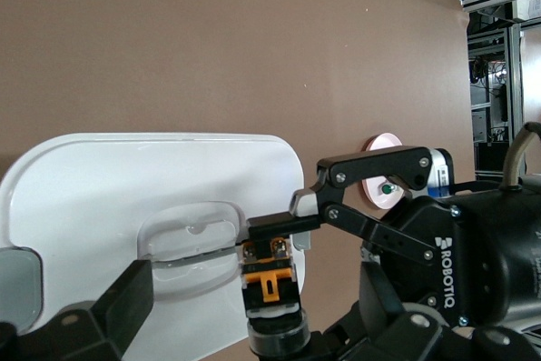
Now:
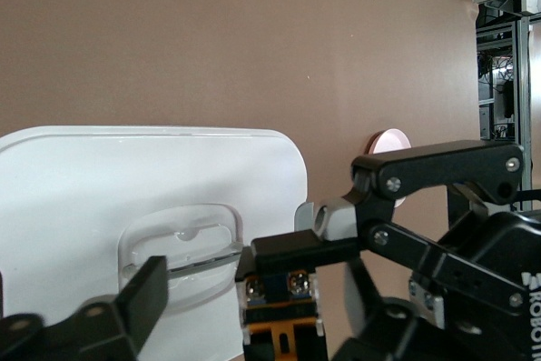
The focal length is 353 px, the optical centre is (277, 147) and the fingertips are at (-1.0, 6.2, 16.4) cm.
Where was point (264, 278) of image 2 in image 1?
[255, 242]
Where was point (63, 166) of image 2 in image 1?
[90, 169]
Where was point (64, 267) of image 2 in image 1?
[93, 255]
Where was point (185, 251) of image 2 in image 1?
[195, 243]
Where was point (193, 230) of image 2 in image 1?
[202, 225]
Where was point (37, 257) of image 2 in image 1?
[70, 246]
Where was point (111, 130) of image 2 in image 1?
[126, 136]
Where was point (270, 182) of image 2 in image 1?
[269, 182]
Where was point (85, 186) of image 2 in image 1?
[109, 186]
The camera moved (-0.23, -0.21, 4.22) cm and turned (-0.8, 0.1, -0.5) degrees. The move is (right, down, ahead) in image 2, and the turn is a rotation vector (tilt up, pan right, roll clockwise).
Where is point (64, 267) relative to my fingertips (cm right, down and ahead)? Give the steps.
Match in image 1: (93, 255)
Lens distortion: small
Corrected for the turn = (93, 255) rotated by (0.8, -0.1, 0.5) degrees = (92, 248)
Disparity in x = 92 - 64 = 28 px
Pixels from centre = 92 - 277 = -185 px
Depth = (focal length * move right - pixels from centre * move ahead) / disparity = (353 * (-0.23) - (-185) * 4.22) / 28 = (-81.19 - (-780.7)) / 28 = 699.51 / 28 = 25.0 cm
Right of the camera: about -15.3 cm
Down from the camera: about 8.6 cm
Offset = (right, down, depth) - fingertips = (-15.3, 8.6, 25.0) - (-1.0, 6.2, 16.4) = (-14.3, 2.4, 8.6) cm
Would the fingertips close on that exact spot? no
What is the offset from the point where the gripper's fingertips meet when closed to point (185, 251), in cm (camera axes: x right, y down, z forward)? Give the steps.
Match in image 1: (195, 243)
Lens distortion: small
Corrected for the turn = (195, 243) rotated by (0.8, -0.1, 0.5) degrees = (194, 237)
Disparity in y = 237 - 251 = -14 px
Pixels from centre = 237 - 147 = 90 px
Depth = (focal length * move down - pixels from centre * move ahead) / disparity = (353 * (-0.21) - 90 * 4.22) / (-14) = (-74.13 - 379.8) / (-14) = -453.93 / (-14) = 32.4 cm
Right of the camera = (x - centre x) * depth / focal length = (185 - 277) * 32.4 / 353 = -8.4 cm
Down from the camera = (y - centre y) * depth / focal length = (251 - 147) * 32.4 / 353 = 9.5 cm
Offset = (right, down, depth) - fingertips = (-8.4, 9.5, 32.4) - (-1.0, 6.2, 16.4) = (-7.4, 3.3, 16.0) cm
Would the fingertips close on that exact spot? no
